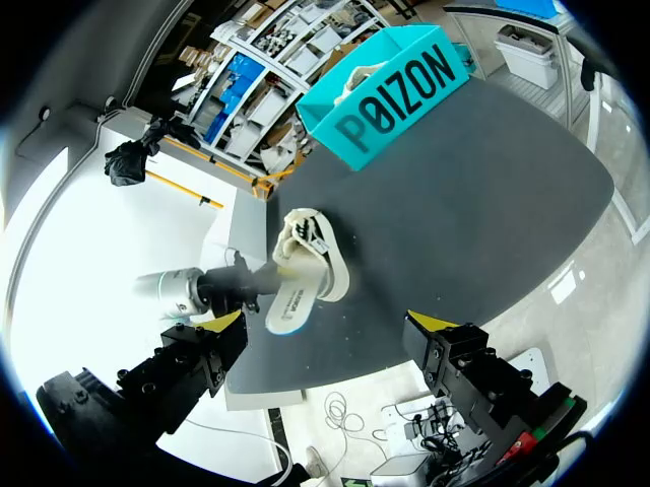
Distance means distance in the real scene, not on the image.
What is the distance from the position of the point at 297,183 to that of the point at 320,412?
1.432 meters

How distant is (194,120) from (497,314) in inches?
121.49

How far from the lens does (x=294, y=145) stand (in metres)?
2.321

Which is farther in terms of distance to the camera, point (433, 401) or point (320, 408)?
point (320, 408)

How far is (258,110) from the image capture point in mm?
1836

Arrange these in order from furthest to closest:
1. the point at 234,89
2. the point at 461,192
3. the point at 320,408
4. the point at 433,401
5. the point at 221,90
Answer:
the point at 221,90 → the point at 234,89 → the point at 320,408 → the point at 433,401 → the point at 461,192

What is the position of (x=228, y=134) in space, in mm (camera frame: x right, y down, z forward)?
(-1208, -1306, 2201)

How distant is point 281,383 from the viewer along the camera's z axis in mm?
435

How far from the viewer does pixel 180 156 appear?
1866 millimetres

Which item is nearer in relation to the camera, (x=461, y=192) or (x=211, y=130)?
(x=461, y=192)

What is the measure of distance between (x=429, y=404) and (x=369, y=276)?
0.791m

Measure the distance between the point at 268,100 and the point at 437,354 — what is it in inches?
92.62

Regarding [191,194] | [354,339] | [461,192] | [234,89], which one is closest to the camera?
[461,192]

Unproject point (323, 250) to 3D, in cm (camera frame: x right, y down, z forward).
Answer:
(-0.6, 1.8, 42.0)

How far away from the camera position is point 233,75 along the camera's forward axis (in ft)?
5.574

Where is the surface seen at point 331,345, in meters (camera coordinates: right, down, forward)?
(0.009, 0.201, 0.379)

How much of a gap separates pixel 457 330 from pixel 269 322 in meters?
0.275

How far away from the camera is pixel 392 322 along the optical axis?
0.311 metres

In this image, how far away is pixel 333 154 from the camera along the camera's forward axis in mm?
603

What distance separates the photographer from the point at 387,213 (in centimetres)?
39.2

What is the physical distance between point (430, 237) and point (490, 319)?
159mm

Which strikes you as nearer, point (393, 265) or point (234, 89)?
point (393, 265)

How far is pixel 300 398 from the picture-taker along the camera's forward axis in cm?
126.3
